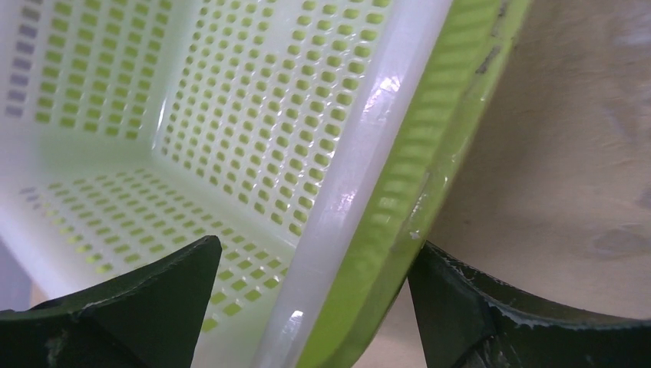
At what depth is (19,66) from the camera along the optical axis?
8.01 inches

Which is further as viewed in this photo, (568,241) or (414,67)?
(568,241)

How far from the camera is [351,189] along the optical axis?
3.87 inches

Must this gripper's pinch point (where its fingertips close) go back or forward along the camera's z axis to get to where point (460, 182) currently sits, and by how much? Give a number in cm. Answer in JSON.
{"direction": "forward", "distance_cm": 2.3}

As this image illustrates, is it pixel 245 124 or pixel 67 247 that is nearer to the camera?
pixel 67 247

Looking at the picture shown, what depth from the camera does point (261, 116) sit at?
0.725ft

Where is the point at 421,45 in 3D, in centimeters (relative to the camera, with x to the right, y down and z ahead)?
(2.5, -3.8, 8.9)

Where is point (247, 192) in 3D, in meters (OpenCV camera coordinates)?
(-0.056, 0.004, 0.226)

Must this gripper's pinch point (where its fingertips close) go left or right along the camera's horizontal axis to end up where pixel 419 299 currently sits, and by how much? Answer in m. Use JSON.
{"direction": "right", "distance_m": 0.042}

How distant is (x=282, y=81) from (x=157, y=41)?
4.64 inches

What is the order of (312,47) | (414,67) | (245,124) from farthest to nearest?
1. (245,124)
2. (312,47)
3. (414,67)

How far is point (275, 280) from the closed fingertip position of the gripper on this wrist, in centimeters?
5.6

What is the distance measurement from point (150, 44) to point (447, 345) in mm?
278

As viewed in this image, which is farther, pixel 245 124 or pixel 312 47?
pixel 245 124

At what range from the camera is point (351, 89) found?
189mm

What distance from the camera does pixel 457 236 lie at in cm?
17.2

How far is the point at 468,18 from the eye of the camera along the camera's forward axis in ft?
0.301

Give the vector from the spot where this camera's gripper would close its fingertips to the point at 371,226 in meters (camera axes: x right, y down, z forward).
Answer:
(0.020, -0.012, -0.050)

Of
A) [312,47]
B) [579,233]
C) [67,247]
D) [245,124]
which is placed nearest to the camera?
[579,233]

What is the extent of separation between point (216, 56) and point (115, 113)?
8.7 centimetres

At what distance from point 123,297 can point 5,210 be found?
163mm

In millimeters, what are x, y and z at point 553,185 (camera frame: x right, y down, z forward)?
(103, -1, 152)

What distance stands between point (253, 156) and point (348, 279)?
144 mm

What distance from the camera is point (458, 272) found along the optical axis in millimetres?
98

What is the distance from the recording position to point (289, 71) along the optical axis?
21.0 cm

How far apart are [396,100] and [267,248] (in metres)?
0.144

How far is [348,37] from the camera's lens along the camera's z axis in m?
0.190
